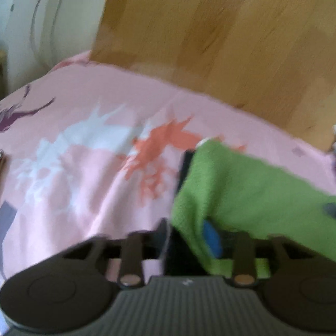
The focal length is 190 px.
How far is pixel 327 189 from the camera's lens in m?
0.327

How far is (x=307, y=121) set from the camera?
1.481 feet

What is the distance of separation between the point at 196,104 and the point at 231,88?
0.135m

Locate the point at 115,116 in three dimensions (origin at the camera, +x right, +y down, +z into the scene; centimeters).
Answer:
(-7.9, -7.6, 27.3)

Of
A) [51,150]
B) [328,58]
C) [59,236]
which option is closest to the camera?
[59,236]

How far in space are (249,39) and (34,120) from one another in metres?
0.479

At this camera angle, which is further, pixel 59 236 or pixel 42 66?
pixel 42 66

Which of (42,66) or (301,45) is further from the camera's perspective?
(42,66)

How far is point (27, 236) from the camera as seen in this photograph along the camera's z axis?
0.396 ft

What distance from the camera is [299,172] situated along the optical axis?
33.9 cm

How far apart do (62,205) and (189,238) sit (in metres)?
0.114

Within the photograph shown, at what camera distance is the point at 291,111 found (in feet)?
1.487

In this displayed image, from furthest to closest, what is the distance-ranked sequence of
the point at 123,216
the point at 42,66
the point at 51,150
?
the point at 42,66, the point at 51,150, the point at 123,216

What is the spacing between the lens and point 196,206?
0.143m

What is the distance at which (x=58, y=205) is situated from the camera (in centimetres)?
15.1

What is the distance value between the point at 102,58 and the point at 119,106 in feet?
0.873

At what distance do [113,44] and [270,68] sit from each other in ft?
1.353

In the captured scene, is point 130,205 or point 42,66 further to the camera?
point 42,66

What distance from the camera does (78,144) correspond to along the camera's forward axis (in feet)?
0.693

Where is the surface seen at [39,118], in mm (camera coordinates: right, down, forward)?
(-187, -73, 226)

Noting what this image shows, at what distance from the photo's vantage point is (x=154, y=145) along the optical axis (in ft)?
0.811

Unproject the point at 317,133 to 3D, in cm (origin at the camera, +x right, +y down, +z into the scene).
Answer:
(45.9, -11.6, 45.8)

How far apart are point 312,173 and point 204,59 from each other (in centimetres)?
38.5
